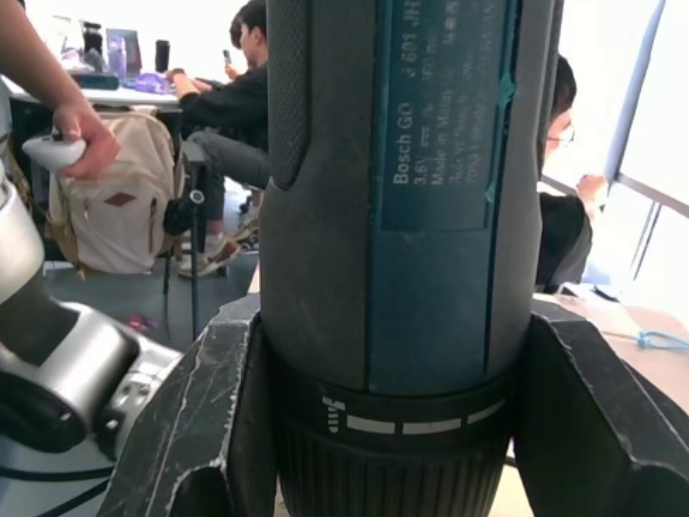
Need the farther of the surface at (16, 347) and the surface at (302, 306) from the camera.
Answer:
The surface at (16, 347)
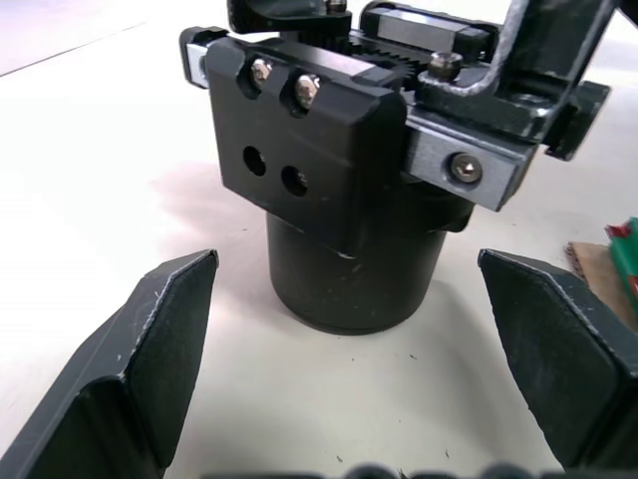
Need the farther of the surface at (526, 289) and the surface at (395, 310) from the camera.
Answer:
The surface at (395, 310)
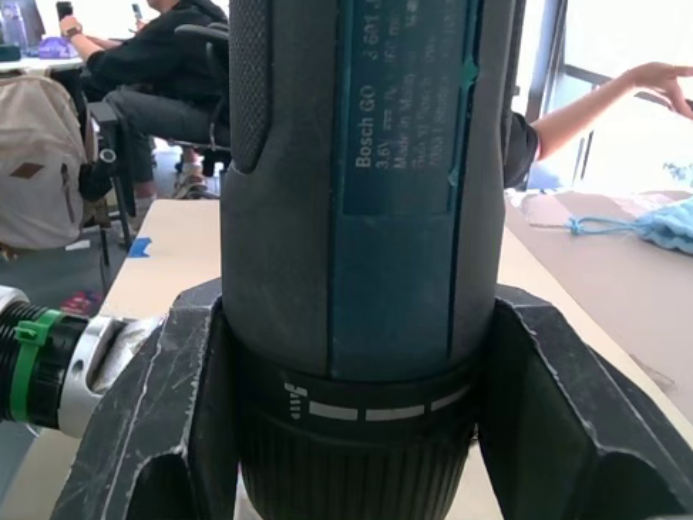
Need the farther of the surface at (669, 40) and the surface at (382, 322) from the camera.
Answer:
The surface at (669, 40)
